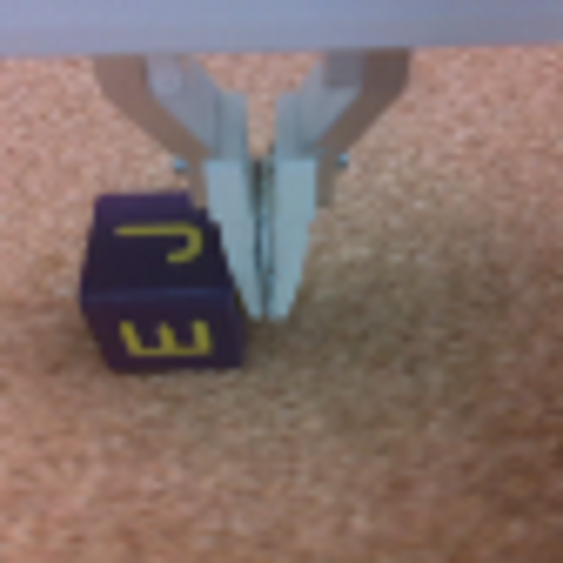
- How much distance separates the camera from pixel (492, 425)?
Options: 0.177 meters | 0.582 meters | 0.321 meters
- 0.177 meters
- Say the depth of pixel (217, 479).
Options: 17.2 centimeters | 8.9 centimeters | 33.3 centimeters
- 17.2 centimeters
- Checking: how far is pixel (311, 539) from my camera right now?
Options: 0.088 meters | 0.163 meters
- 0.163 meters
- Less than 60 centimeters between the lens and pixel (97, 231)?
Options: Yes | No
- Yes
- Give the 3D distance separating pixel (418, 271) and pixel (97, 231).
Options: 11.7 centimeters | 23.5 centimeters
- 11.7 centimeters
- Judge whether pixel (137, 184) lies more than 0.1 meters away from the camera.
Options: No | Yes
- Yes
